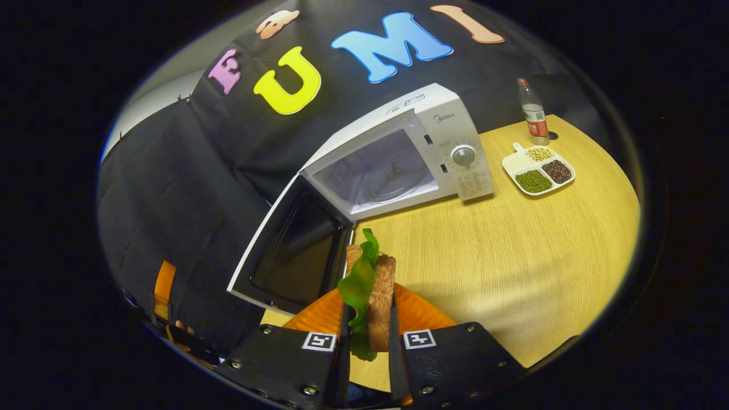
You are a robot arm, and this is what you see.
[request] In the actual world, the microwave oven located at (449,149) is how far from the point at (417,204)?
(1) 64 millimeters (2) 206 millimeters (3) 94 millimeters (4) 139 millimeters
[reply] 2
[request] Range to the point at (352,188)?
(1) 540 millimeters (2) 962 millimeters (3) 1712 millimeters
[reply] 1
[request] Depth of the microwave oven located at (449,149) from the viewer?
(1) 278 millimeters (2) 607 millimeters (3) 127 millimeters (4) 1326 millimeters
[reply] 1
